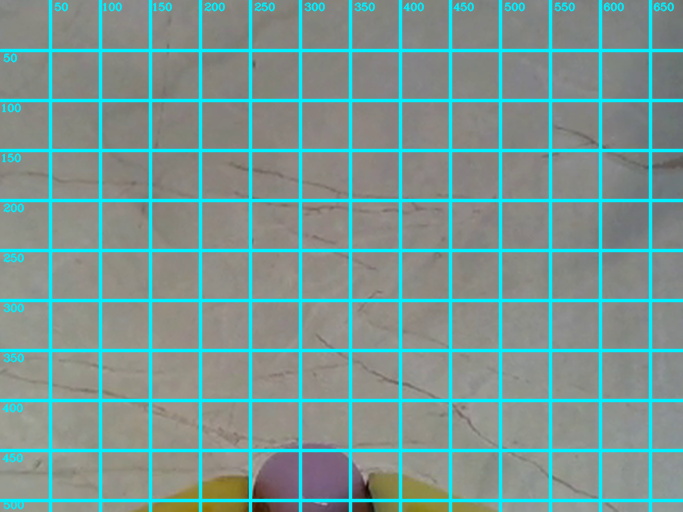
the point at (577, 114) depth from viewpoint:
4.7 inches
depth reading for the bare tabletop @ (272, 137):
4.3 inches
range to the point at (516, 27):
4.5 inches
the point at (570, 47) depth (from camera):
4.6 inches
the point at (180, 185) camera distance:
4.3 inches
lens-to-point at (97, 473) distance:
4.5 inches
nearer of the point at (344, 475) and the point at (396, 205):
the point at (344, 475)
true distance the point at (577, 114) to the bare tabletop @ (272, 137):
2.0 inches
